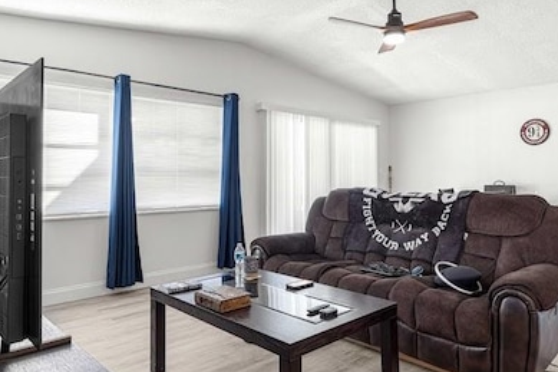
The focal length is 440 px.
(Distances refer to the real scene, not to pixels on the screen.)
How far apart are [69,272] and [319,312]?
111 inches

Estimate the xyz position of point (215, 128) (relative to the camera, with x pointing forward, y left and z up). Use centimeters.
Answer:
(497, 71, 65)

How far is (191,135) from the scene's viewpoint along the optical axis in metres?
4.77

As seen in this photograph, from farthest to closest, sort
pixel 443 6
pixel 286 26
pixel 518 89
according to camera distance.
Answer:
pixel 518 89, pixel 286 26, pixel 443 6

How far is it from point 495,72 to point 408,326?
4.04 metres

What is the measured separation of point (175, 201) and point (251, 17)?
79.2 inches

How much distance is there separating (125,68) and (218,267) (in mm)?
2309

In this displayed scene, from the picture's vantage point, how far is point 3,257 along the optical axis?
851 millimetres

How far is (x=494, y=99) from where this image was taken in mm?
6076

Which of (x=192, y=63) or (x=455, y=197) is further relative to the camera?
(x=192, y=63)

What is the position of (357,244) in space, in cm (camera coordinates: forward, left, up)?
(352, -63, -47)

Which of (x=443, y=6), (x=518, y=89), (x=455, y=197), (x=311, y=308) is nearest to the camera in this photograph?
(x=311, y=308)

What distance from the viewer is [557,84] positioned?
5.52 m

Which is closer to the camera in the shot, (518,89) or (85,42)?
(85,42)

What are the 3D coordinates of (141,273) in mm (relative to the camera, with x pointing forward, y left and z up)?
(4274, 1322, -838)

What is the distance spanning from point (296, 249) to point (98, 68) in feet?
8.16

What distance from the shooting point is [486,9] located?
3.83 meters

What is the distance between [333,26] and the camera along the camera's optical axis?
4465mm

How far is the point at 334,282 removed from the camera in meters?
2.90

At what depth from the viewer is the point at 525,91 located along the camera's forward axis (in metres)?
5.79

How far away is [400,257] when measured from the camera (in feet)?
10.7

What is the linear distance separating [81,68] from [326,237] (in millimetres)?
2685

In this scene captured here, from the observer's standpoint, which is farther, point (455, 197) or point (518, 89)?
point (518, 89)
